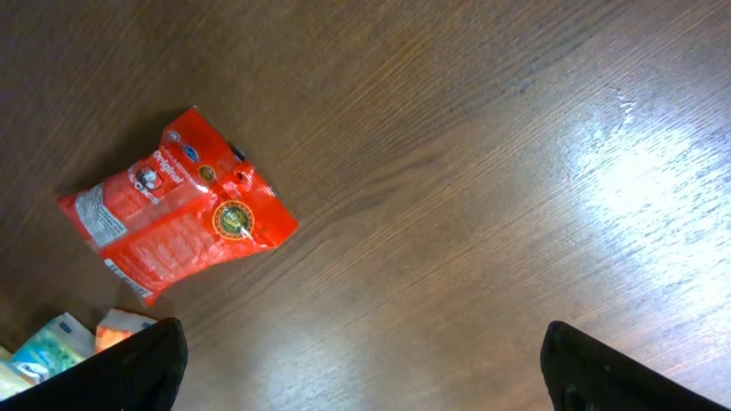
The white barcode @ (141,290) sits on which side of the fingers, left or right? left
The green packet @ (59,347): how do the jaws need to move on all three axes to get there? Give it in cm. 27.8 cm to the left / 18.8 cm down / 17.7 cm forward
the red pouch less than 40 cm from the end effector fingertips
Reply YES or NO. YES
How far must the jaws travel forward to reach the level of the white barcode @ (141,290)? Give it in cm. around 16.5 cm
